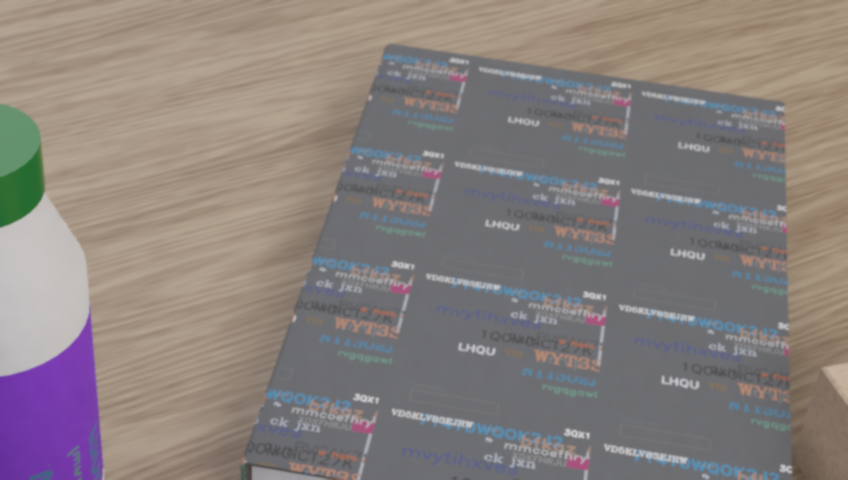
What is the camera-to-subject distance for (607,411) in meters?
0.437

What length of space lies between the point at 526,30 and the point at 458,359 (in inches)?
8.11

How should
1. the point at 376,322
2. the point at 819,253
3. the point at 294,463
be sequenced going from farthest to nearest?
the point at 819,253
the point at 376,322
the point at 294,463

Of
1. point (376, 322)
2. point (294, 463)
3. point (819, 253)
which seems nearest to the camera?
point (294, 463)

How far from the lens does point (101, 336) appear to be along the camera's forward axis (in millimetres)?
470

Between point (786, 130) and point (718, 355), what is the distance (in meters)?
0.148

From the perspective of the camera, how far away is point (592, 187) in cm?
51.4

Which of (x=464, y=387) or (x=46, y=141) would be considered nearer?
(x=464, y=387)

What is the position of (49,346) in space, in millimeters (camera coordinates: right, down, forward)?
(-83, 24, 358)

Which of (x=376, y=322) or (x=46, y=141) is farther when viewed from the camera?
(x=46, y=141)

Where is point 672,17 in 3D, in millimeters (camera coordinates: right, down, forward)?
(98, -87, 633)

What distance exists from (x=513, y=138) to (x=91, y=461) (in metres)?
0.197

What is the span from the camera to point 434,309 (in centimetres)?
46.4

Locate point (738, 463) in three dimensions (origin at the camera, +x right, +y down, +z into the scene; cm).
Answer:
(8.3, 5.9, 42.5)

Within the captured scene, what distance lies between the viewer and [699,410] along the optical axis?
0.439 m

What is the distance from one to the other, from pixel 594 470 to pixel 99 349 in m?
0.149

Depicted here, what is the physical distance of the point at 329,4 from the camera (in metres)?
0.622

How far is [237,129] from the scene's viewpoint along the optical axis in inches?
21.83

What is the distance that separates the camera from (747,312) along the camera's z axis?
0.472m

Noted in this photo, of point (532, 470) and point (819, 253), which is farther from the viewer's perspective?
point (819, 253)

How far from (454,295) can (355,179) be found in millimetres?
61

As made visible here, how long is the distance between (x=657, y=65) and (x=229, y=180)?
0.175 m

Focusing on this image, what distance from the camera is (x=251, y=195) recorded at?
0.526 meters
